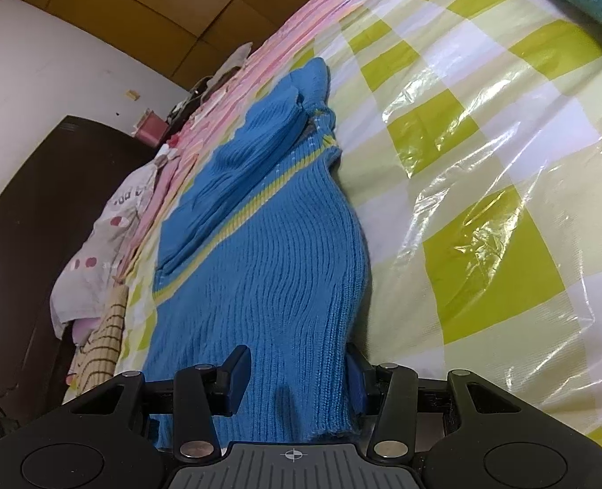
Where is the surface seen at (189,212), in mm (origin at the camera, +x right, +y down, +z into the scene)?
(-153, -45, 436)

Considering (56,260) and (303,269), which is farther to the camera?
(56,260)

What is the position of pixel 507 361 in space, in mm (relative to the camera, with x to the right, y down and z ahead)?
(75, 40, 97)

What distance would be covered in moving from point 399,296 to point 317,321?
1.62 inches

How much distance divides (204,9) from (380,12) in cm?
208.4

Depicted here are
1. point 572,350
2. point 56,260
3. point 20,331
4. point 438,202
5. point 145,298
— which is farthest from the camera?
point 56,260

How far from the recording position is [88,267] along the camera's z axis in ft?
2.43

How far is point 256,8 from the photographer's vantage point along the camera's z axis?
70.86 inches

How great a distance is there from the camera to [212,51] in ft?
6.70

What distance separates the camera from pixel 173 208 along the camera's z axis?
656 mm

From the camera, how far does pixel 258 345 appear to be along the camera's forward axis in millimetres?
168

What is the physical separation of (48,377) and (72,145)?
1.07 m

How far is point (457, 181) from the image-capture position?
0.15 metres

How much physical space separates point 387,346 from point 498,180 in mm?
94

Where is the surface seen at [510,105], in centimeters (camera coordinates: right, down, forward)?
(11.6, -8.0, 14.5)

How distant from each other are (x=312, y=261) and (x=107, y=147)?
161.5 centimetres

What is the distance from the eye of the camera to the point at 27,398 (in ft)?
2.30

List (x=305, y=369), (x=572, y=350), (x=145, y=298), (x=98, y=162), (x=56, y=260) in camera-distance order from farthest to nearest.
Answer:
(x=98, y=162)
(x=56, y=260)
(x=145, y=298)
(x=305, y=369)
(x=572, y=350)

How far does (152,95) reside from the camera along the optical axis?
6.570 ft

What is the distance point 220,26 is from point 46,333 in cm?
211.3

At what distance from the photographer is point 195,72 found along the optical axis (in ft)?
7.11

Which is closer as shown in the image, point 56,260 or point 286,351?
point 286,351
